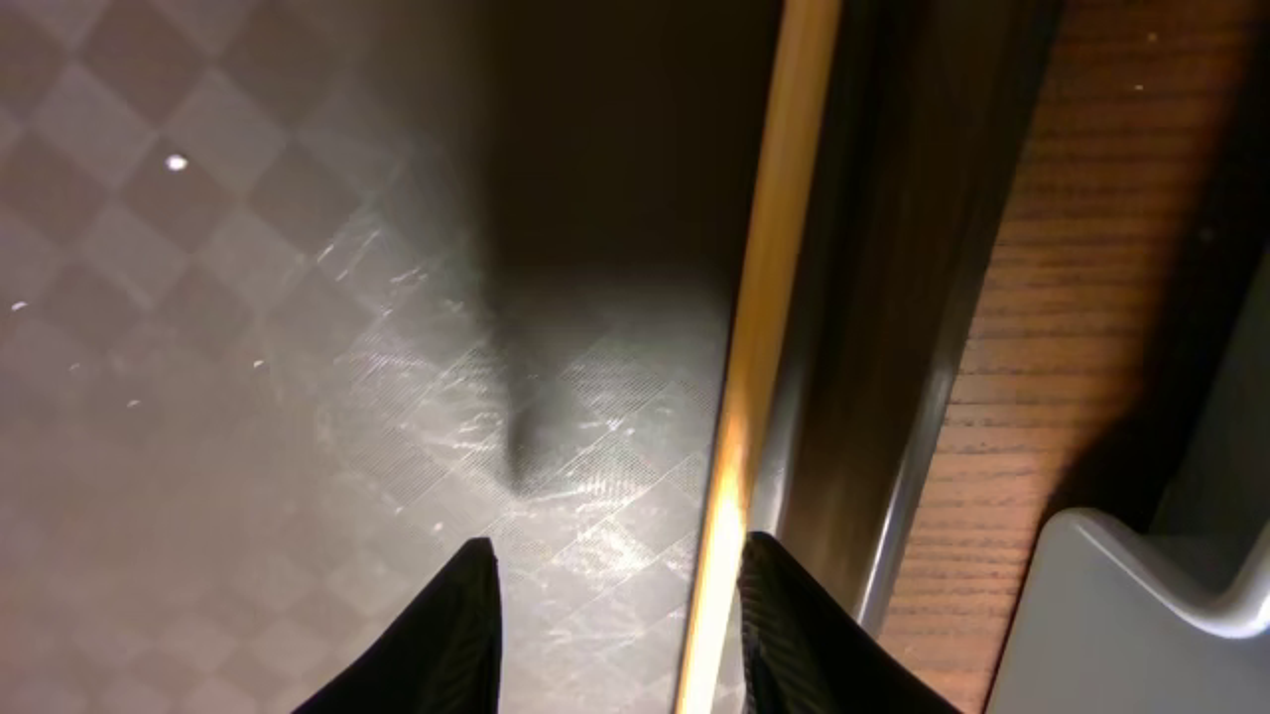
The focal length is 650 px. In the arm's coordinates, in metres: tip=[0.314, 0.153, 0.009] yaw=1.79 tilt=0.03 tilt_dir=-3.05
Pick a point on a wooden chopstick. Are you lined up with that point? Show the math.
Wooden chopstick: pixel (764, 298)
Where the gripper would land: (628, 512)
Gap right in the image ≈ 0.019 m
Gap up in the image ≈ 0.040 m
Image right, in the arm's axes = (cos(yaw), sin(yaw)) = (cos(1.79), sin(1.79)) = (-0.217, 0.976)
Image up, in the arm's axes = (-sin(yaw), cos(yaw)) = (-0.976, -0.217)
Move = gap right * image right + gap up * image up = 0.019 * (-0.217, 0.976) + 0.040 * (-0.976, -0.217) = (-0.043, 0.010) m
Goal = tip + move = (0.314, 0.153) + (-0.043, 0.010) = (0.271, 0.163) m
Length of the move = sqrt((-0.043)^2 + 0.010^2) = 0.044 m
Lined up (within 0.02 m)? 0.044 >= 0.02, so no
